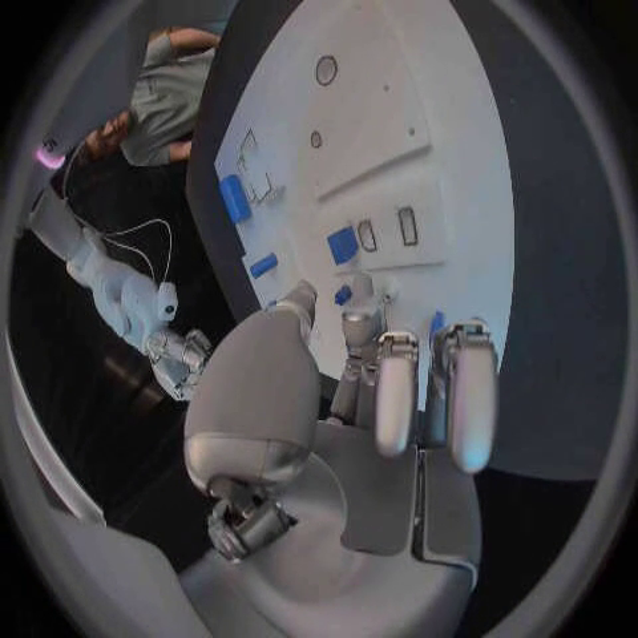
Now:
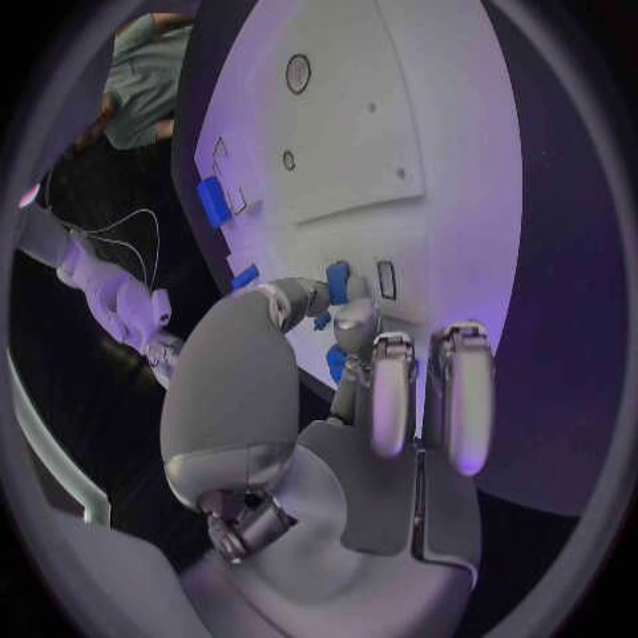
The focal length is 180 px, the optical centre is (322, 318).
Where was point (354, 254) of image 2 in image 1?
[376, 210]
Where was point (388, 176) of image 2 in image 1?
[402, 135]
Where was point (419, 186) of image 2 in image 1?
[426, 139]
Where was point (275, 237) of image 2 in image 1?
[297, 218]
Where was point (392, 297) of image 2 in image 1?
[414, 242]
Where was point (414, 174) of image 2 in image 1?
[421, 130]
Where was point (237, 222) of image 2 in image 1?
[256, 216]
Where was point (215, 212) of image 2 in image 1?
[236, 205]
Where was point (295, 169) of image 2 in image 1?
[321, 146]
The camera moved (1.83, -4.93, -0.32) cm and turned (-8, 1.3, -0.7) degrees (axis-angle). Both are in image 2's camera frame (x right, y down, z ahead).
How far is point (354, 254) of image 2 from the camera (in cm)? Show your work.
Same point in image 1: (376, 210)
Lens distortion: too large to triangulate
Depth by eye ≈ 12.3 cm
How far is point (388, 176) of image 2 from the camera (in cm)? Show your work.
Same point in image 1: (402, 135)
Lens distortion: too large to triangulate
Depth by eye ≈ 7.9 cm
